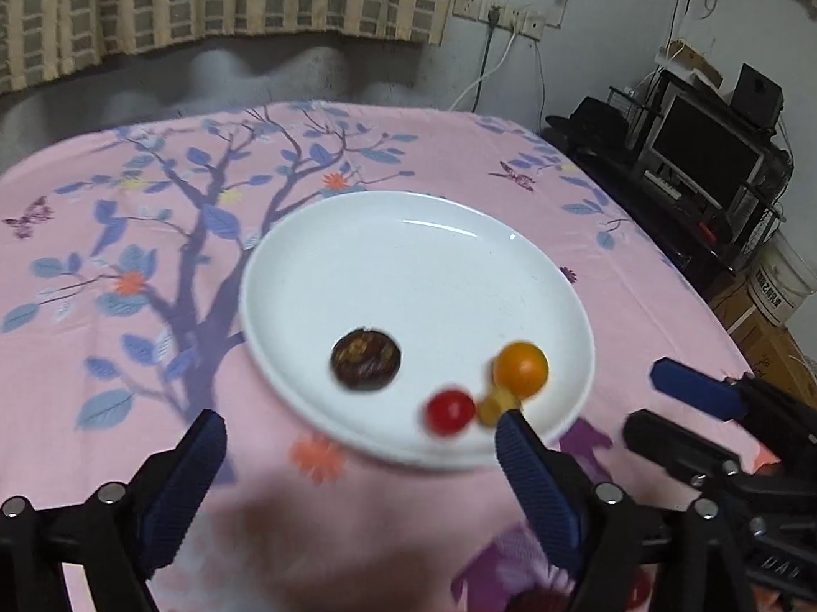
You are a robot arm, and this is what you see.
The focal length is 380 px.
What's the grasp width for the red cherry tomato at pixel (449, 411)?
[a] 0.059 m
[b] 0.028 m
b

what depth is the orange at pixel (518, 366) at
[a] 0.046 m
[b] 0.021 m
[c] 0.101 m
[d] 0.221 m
d

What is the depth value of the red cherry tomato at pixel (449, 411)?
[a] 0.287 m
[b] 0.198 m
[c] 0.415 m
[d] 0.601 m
b

